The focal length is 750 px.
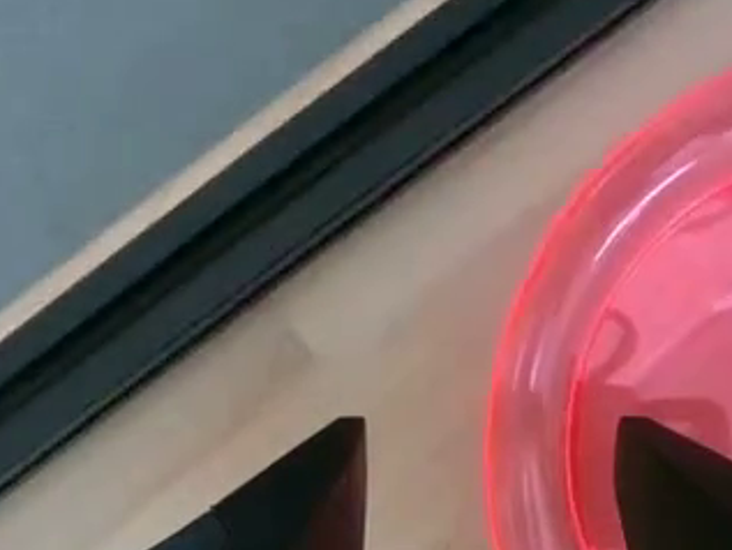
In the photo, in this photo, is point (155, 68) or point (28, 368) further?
point (155, 68)

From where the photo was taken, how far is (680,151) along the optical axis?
6.02 inches

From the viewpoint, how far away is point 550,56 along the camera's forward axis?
147 mm

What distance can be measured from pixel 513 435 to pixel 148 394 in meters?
0.08

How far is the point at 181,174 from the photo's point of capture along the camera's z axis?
0.16 metres

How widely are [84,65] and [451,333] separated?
0.10 m

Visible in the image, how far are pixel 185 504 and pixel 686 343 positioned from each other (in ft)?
0.36

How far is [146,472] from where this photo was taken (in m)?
0.16

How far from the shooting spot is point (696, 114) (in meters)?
0.15

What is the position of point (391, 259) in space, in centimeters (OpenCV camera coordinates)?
(0.6, -0.3, 15.8)

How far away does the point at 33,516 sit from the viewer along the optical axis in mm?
161

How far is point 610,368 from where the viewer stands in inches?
5.91

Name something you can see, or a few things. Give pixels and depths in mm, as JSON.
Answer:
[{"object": "dark frame rail", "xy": [139, 303], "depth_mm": 146}]

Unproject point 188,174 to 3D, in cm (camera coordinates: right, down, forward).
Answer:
(-3.6, -2.0, 16.0)

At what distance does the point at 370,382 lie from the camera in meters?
0.16

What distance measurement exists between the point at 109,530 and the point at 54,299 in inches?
2.01
